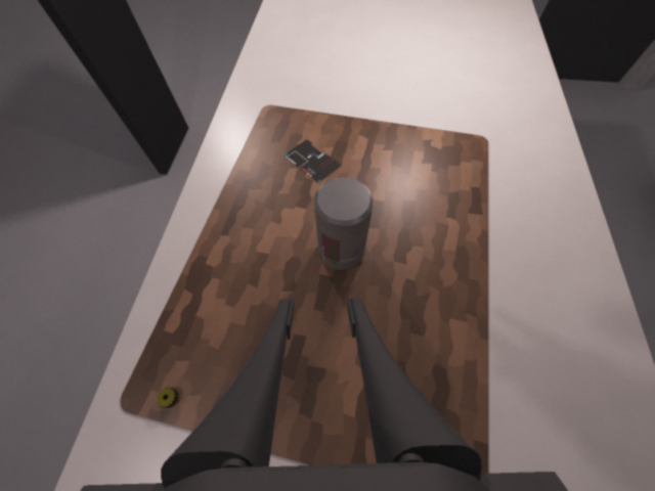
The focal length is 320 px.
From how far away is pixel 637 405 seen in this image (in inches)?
14.37

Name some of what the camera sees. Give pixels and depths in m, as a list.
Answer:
- gear (169, 395): 0.367 m
- card (312, 161): 0.546 m
- can (342, 221): 0.345 m

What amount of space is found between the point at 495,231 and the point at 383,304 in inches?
8.11

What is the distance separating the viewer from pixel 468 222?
483 mm

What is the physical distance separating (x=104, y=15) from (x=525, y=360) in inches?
62.12

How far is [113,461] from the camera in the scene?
1.144 ft

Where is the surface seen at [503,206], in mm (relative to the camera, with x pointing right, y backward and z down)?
(269, -498, -60)

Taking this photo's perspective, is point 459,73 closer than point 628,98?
Yes

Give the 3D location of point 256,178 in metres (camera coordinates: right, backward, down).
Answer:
(-0.117, -0.532, -0.110)

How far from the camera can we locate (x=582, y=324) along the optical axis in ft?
1.34

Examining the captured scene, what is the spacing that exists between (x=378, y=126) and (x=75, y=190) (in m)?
1.64

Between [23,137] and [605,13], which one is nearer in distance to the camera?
[605,13]

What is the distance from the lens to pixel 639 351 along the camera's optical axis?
39.3 cm

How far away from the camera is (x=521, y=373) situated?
0.38m

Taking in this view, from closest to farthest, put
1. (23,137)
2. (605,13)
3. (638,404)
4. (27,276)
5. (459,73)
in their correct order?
(638,404) → (459,73) → (27,276) → (605,13) → (23,137)

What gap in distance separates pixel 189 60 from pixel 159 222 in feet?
4.00

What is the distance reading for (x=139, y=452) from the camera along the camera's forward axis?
0.35m

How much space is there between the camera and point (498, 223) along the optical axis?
483 millimetres
